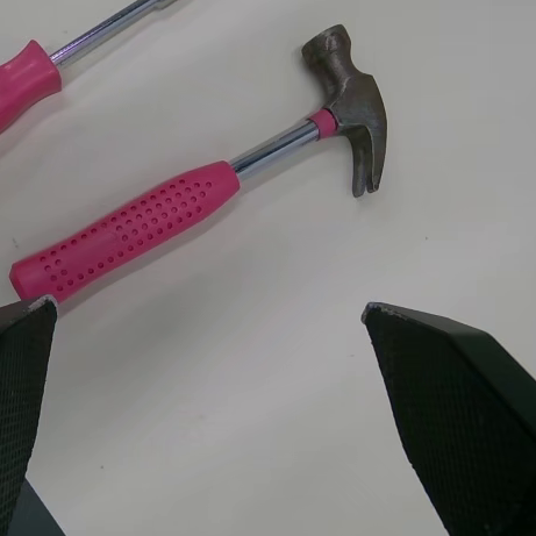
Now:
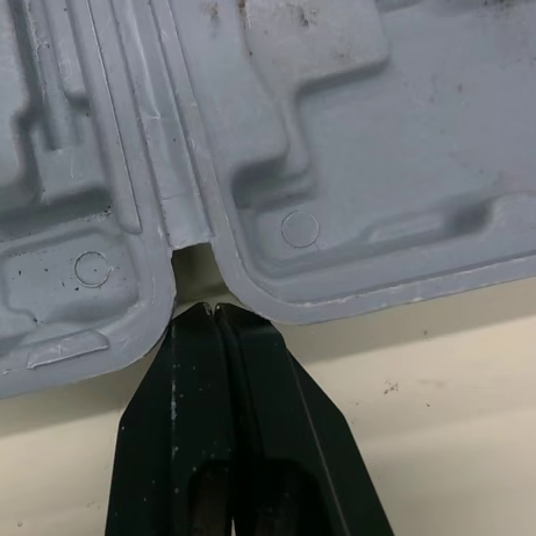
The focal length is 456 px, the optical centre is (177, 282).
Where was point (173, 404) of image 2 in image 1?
on the gripper
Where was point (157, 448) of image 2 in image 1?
on the gripper
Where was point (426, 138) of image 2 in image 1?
out of view
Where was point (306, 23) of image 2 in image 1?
out of view
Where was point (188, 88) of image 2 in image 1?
out of view
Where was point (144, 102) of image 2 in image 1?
out of view
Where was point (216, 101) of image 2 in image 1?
out of view
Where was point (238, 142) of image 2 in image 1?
out of view
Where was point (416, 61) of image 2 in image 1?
out of view
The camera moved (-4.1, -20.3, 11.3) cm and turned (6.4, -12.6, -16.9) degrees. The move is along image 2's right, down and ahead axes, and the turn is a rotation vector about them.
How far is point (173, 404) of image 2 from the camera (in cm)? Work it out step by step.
Match in image 1: it moves with the camera, so can't triangulate
Depth by eye ~ 6.5 cm
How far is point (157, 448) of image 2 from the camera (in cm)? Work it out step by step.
Match in image 1: it moves with the camera, so can't triangulate
Depth by eye ~ 6.1 cm
